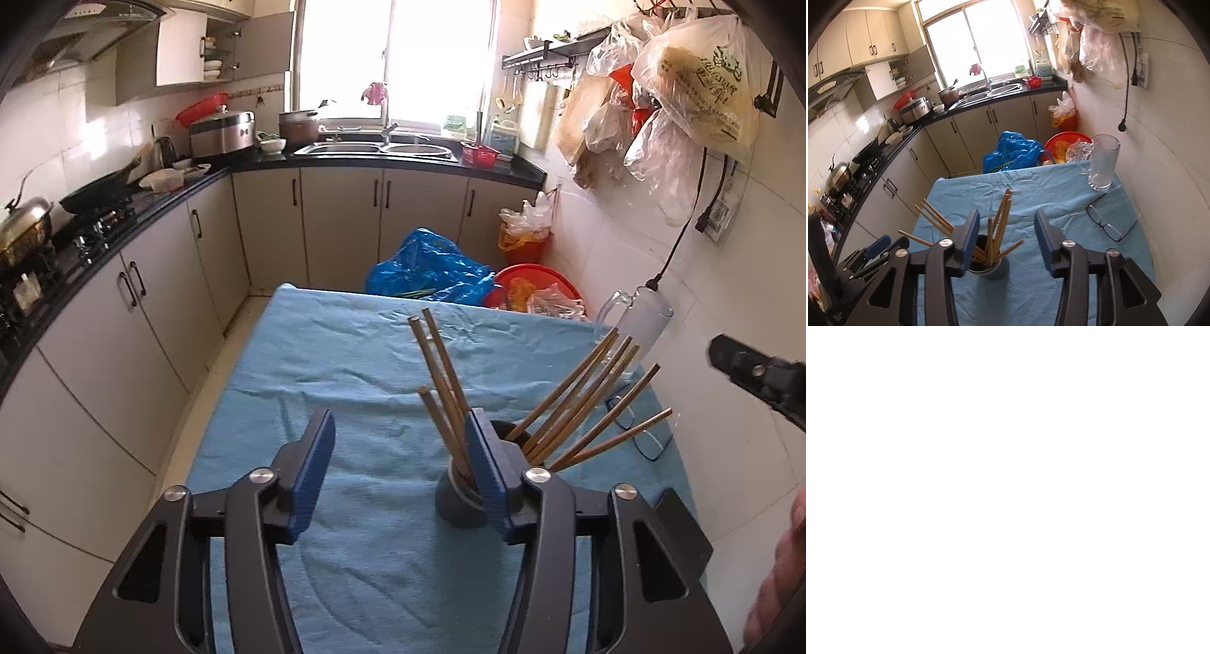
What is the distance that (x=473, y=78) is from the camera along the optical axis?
1.290 meters

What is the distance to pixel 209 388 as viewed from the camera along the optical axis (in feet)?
3.828

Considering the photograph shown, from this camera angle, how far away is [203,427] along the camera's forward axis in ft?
3.365

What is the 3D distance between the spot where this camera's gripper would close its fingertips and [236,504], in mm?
80

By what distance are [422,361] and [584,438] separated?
0.273 meters

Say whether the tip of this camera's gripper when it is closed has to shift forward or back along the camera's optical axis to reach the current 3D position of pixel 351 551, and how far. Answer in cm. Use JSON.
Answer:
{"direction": "forward", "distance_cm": 11.3}

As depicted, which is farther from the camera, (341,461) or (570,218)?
(570,218)

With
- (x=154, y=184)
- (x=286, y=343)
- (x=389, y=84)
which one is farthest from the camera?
(x=389, y=84)

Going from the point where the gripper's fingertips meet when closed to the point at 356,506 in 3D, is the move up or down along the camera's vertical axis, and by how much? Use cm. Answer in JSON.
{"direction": "down", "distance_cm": 14.1}

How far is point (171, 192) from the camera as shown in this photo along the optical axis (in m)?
0.843

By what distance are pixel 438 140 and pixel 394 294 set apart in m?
1.209

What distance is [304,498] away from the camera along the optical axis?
0.076 metres

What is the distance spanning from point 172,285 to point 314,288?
0.807 meters

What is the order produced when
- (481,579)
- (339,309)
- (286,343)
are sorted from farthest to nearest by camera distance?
(339,309) → (286,343) → (481,579)

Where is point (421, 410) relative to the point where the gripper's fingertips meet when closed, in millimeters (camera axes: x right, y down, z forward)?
(26, 60, 245)

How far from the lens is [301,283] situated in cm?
159.1

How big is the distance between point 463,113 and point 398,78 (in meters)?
0.427

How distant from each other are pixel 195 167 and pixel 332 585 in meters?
1.516

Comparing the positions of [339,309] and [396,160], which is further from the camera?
[396,160]

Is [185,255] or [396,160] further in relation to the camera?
[396,160]

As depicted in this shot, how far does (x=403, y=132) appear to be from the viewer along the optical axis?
1.476 metres

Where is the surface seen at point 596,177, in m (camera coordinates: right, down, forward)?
(0.628, -0.504, 0.756)

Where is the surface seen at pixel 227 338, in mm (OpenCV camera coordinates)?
(-874, 19, 1385)

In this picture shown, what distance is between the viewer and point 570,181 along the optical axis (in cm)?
92.2

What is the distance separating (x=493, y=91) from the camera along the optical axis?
1239 mm

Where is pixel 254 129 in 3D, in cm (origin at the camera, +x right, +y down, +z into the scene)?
(-72.6, -101.6, 115.4)

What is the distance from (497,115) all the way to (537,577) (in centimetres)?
182.4
